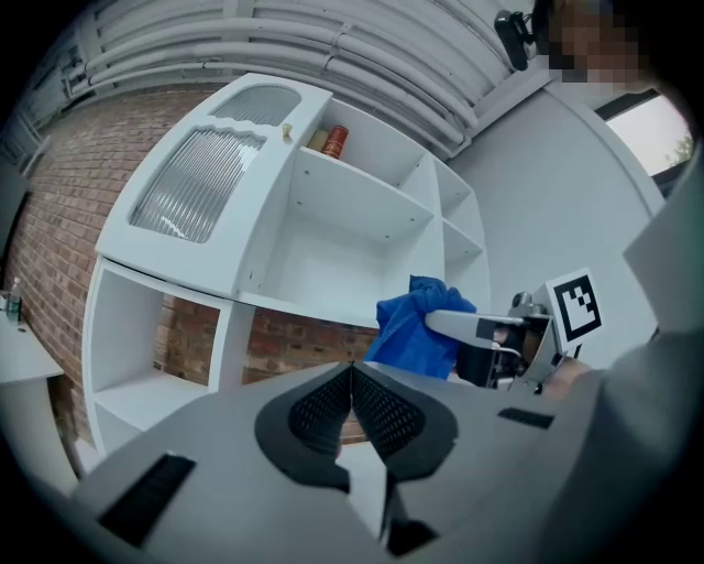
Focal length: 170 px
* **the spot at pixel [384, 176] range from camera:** 65.2 centimeters
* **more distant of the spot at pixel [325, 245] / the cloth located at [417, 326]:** the spot at pixel [325, 245]
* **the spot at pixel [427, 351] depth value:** 17.0 centimeters
